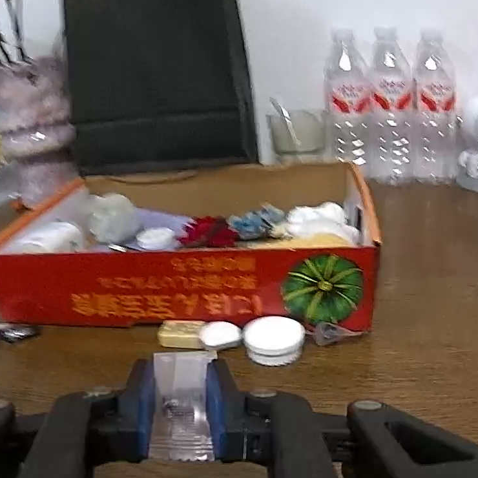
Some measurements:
Facing the camera, which way do I nudge the yellow block located at (183, 332) so it gets nearer the white lid, my left or right?
left
Suppose the yellow block located at (183, 332) is rotated so it points at the white lid. Does it then point right or left in the camera's view?
right
